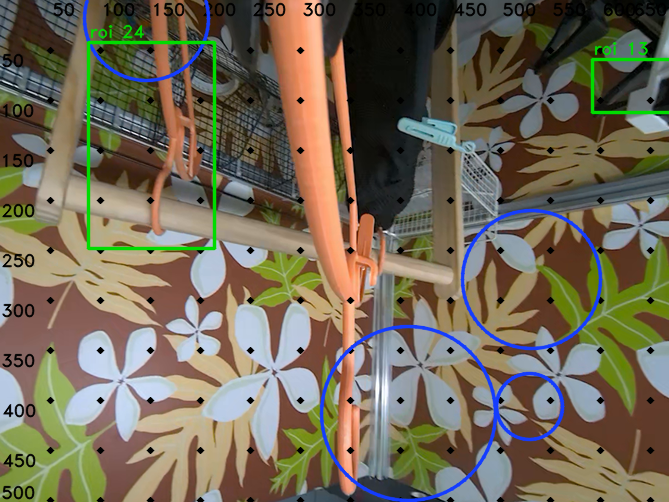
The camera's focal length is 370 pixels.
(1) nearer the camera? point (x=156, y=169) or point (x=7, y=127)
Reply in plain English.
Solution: Between point (x=156, y=169) and point (x=7, y=127), the lens is nearest to point (x=7, y=127).
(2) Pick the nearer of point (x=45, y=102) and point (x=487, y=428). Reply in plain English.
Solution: Of point (x=487, y=428) and point (x=45, y=102), the one nearer the lens is point (x=45, y=102).
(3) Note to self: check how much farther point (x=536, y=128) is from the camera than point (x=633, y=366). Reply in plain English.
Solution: From the viewpoint, point (x=536, y=128) is farther than point (x=633, y=366) by approximately 0.176 m.
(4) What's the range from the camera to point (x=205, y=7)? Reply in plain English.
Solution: The range from the camera to point (x=205, y=7) is 0.684 m.
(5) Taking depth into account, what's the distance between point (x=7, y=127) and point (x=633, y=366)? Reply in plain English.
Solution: The Euclidean distance from point (x=7, y=127) to point (x=633, y=366) measures 0.944 m.
